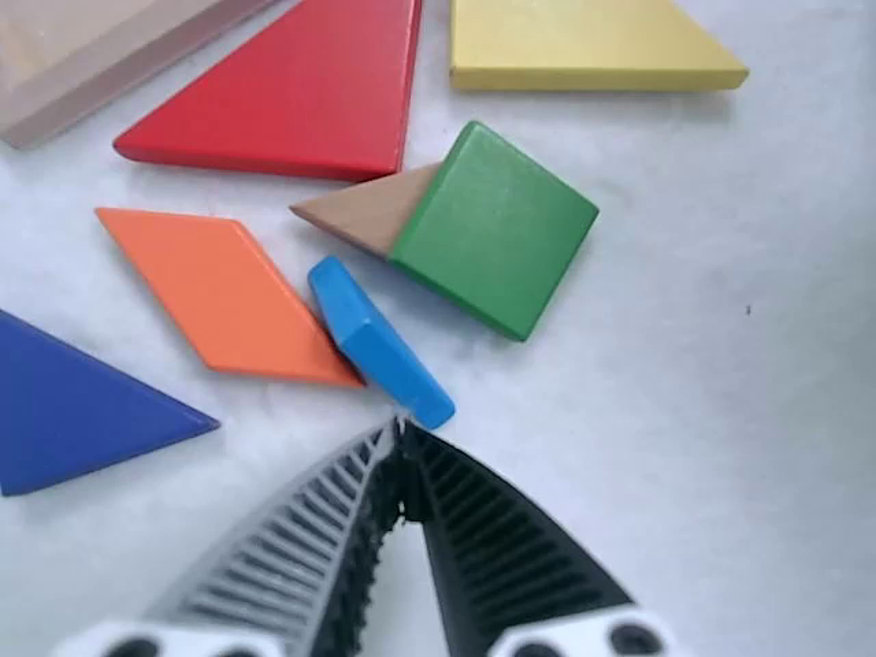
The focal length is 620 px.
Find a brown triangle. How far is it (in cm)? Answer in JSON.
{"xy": [359, 214], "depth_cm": 14.0}
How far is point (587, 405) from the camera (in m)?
0.140
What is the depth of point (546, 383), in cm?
14.1
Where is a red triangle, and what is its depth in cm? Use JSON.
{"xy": [294, 96], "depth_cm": 14.7}
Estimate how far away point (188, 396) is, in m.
0.146
